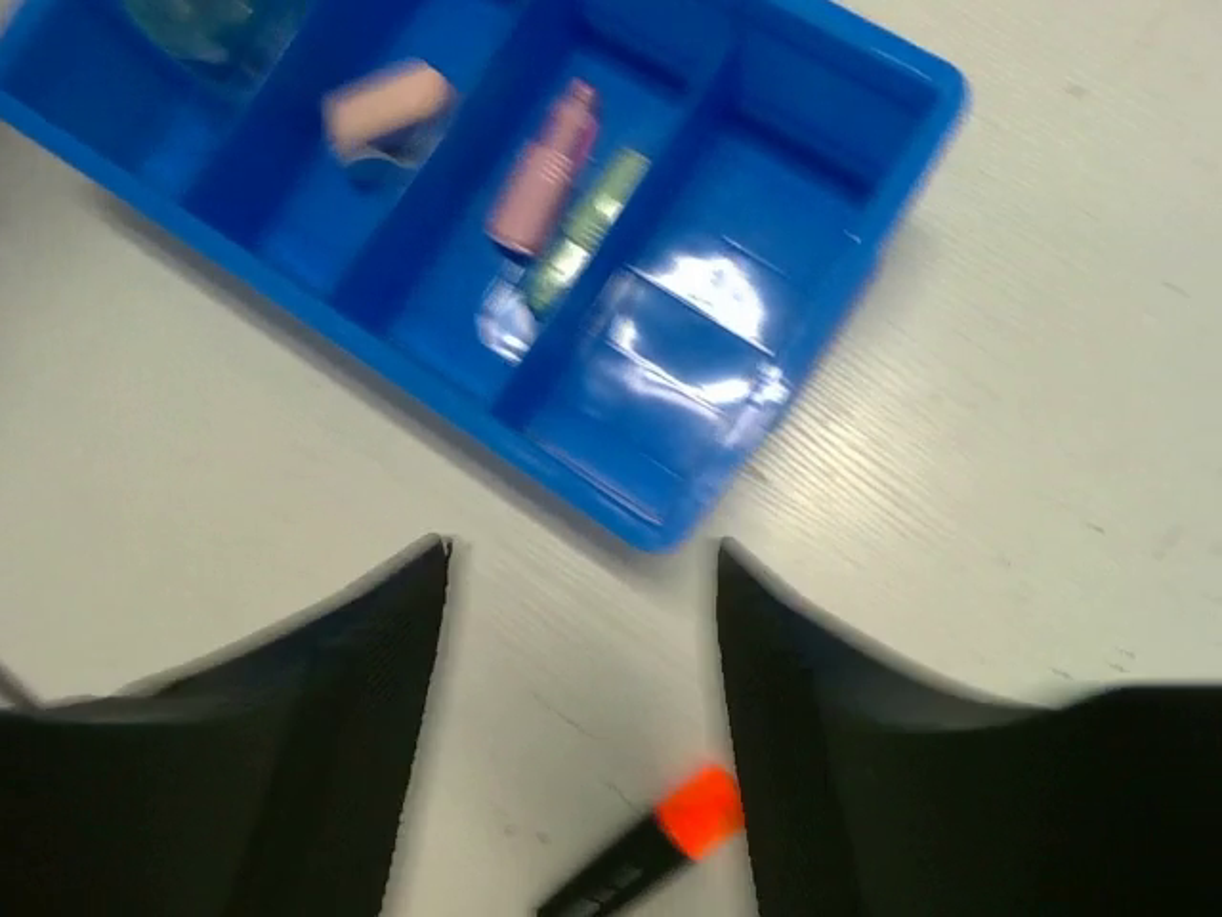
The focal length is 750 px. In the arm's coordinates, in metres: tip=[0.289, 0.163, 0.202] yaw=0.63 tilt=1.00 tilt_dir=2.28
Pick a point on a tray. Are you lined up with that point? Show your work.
Tray: at (791, 123)
Spot straight below the gripper: (631, 553)
Gap right in the image ≈ 0.064 m
Gap up in the image ≈ 0.186 m
Image right, in the arm's axes = (cos(yaw), sin(yaw)) = (cos(0.63), sin(0.63)) = (0.808, 0.589)
Image up, in the arm's axes = (-sin(yaw), cos(yaw)) = (-0.589, 0.808)
Move = gap right * image right + gap up * image up = 0.064 * (0.808, 0.589) + 0.186 * (-0.589, 0.808) = (-0.058, 0.188) m
Target = tip + move = (0.289, 0.163) + (-0.058, 0.188) = (0.231, 0.351) m
Distance to move = sqrt((-0.058)^2 + 0.188^2) = 0.197 m
Lined up (within 0.02 m)? 0.197 >= 0.02, so no
